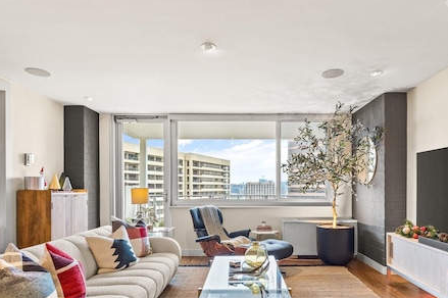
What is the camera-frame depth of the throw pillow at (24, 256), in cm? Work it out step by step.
Edge pixels: (7, 245), (38, 265)
Real size across the view ~ 22.0 cm
Apparent size = sqrt((38 - 7)**2 + (265 - 245)**2) = 37 px
Focal length ~ 350 px
Distance = focal length * real size / apparent size = 350 * 22.0 / 37 = 208.1 cm
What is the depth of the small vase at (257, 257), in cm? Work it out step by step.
Edge pixels: (264, 246), (247, 265)
Real size across the view ~ 24.3 cm
Apparent size = sqrt((264 - 247)**2 + (265 - 246)**2) = 25 px
Distance = focal length * real size / apparent size = 350 * 24.3 / 25 = 340.2 cm
